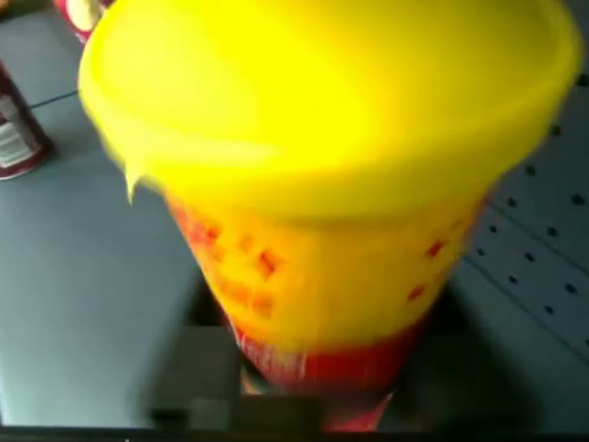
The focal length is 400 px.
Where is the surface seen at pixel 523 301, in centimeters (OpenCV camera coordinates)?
(13.4, 4.7, 24.1)

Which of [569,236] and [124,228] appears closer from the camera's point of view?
[569,236]

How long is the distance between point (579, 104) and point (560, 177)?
3.5cm

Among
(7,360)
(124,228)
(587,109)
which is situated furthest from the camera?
(124,228)

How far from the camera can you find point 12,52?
45.8cm

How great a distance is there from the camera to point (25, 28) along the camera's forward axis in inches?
19.68

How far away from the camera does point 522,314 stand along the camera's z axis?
0.795 feet

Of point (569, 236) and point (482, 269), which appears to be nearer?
point (569, 236)

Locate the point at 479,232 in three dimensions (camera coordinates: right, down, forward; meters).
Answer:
(0.111, 0.007, 0.248)

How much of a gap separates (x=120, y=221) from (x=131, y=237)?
0.061 feet

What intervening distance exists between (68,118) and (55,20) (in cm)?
24.3

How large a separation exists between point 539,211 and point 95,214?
0.931ft

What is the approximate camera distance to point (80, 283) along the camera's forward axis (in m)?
0.257

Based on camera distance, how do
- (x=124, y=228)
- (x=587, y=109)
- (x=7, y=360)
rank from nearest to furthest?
1. (x=587, y=109)
2. (x=7, y=360)
3. (x=124, y=228)

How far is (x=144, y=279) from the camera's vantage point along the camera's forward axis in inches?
10.21

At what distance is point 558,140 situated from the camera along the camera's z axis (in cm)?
18.4

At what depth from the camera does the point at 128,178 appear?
31.6cm

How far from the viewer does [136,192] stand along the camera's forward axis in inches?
12.15

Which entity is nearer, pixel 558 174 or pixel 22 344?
pixel 558 174

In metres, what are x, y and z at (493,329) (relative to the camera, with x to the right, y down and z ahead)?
(0.116, 0.063, 0.240)

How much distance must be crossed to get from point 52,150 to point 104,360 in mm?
208

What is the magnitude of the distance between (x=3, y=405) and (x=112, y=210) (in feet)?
0.454

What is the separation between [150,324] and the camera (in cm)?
23.9
